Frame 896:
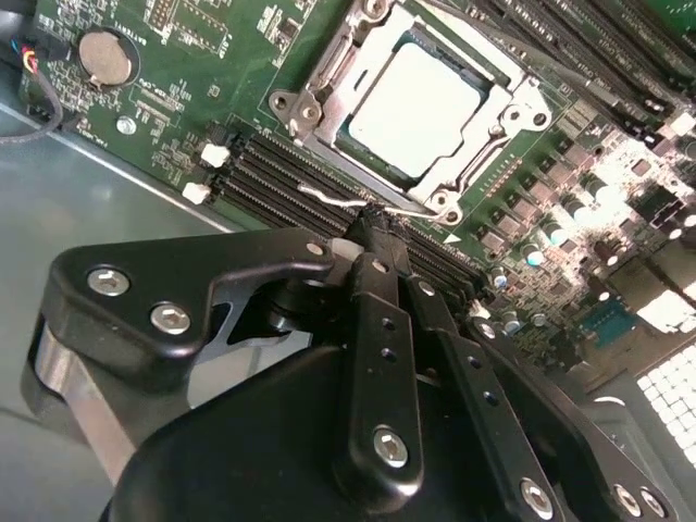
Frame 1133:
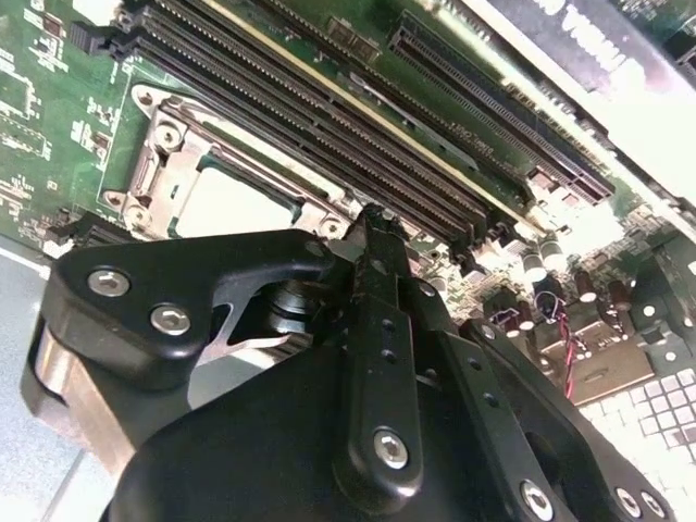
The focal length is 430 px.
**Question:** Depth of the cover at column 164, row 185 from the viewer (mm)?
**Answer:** 167mm

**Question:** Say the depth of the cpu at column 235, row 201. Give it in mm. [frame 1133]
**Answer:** 167mm

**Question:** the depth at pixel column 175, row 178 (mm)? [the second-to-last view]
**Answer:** 201mm

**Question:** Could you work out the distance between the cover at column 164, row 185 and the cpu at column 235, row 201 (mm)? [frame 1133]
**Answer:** 29mm

